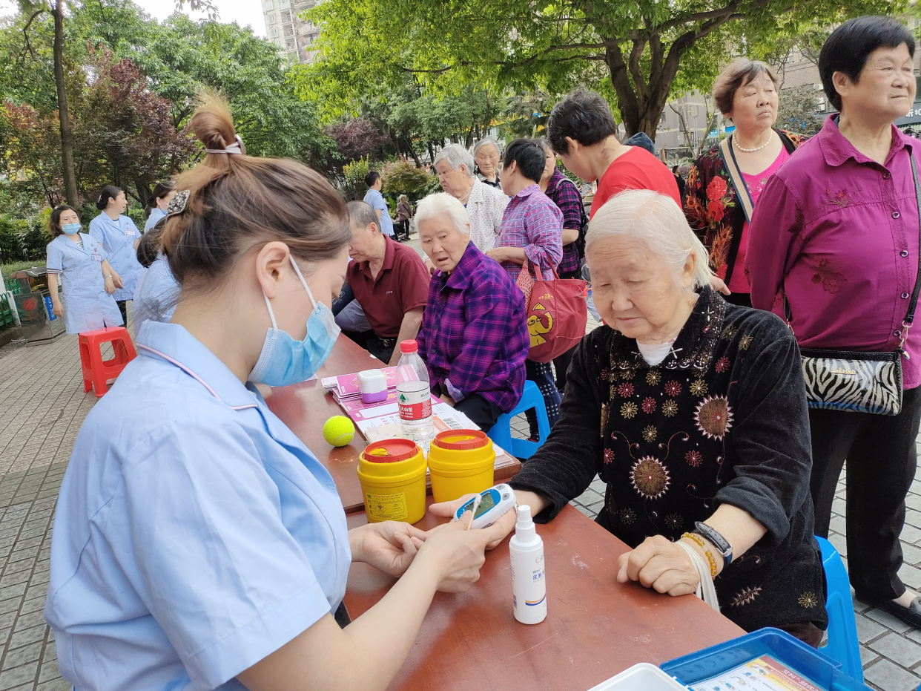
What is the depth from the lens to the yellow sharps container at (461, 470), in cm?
160.4
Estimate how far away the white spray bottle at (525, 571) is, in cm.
113.9
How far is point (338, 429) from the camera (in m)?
2.193
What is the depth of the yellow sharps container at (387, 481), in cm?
156.9
